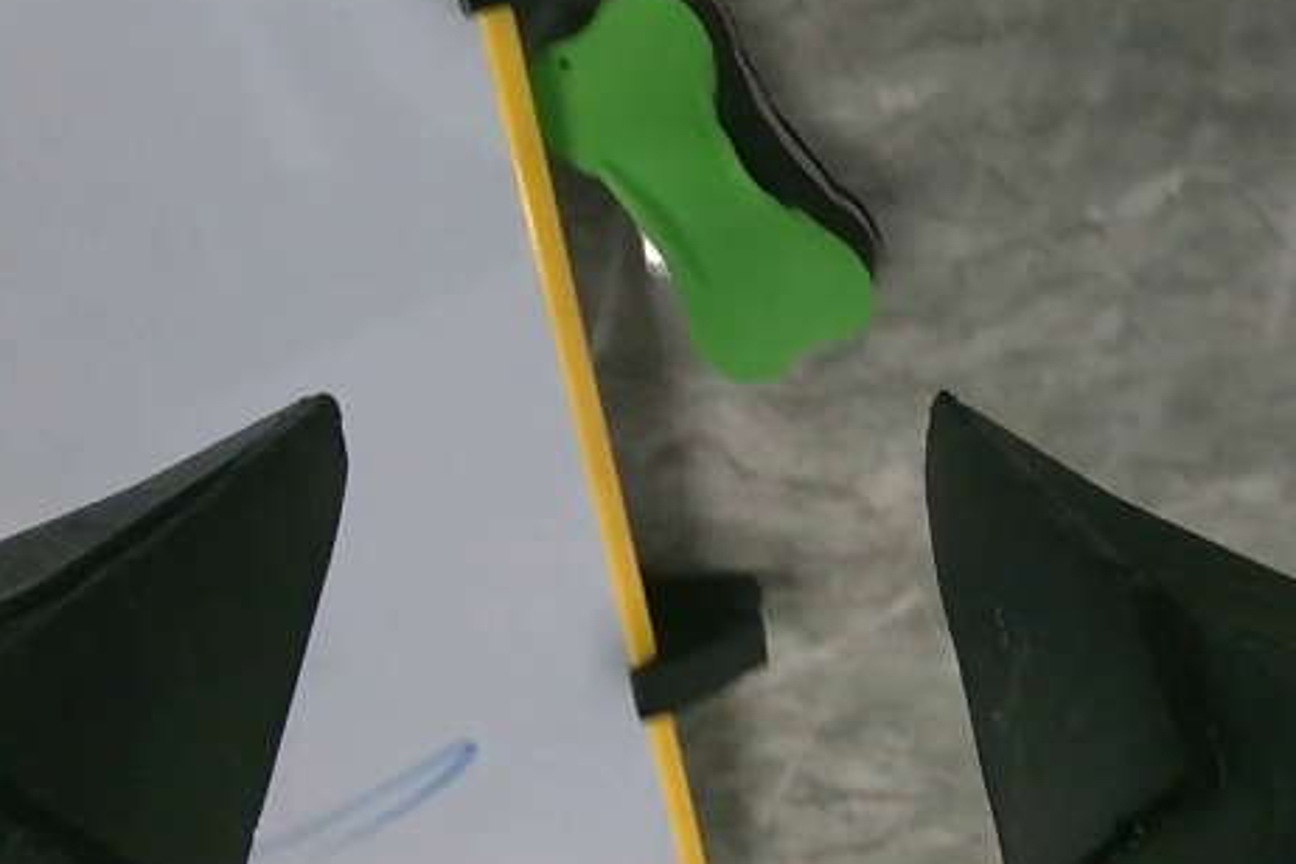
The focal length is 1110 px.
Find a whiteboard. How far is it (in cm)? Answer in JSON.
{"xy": [130, 166], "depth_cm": 16.7}
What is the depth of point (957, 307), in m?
0.214
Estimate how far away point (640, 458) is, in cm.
24.4
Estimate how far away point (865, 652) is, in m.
0.253
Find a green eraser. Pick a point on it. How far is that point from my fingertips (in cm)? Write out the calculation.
Where the fingertips would meet: at (628, 426), depth ≈ 14.9 cm
Green eraser: at (655, 105), depth ≈ 18.8 cm
Ahead = object depth - fingertip depth = 18.8 - 14.9 = 3.9 cm
Right of the fingertips ≈ 0.3 cm
Down from the fingertips ≈ -5.0 cm
Total distance = sqrt(ahead^2 + right^2 + down^2) = sqrt(3.9^2 + 0.3^2 + (-5.0)^2) = 6.3 cm
